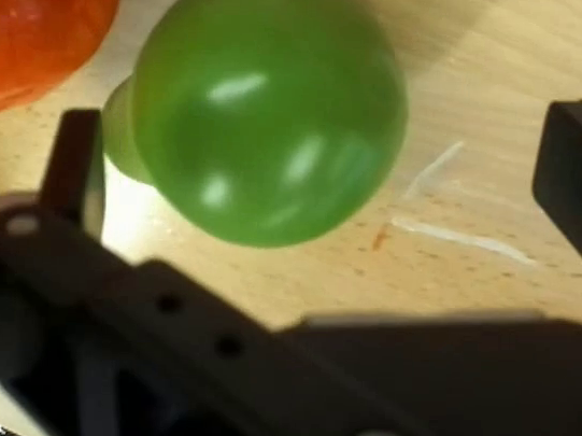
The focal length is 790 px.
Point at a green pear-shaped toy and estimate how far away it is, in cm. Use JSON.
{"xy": [255, 113], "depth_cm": 16.2}
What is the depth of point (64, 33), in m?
0.17
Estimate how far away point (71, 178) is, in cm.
13.2
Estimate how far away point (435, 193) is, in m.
0.23
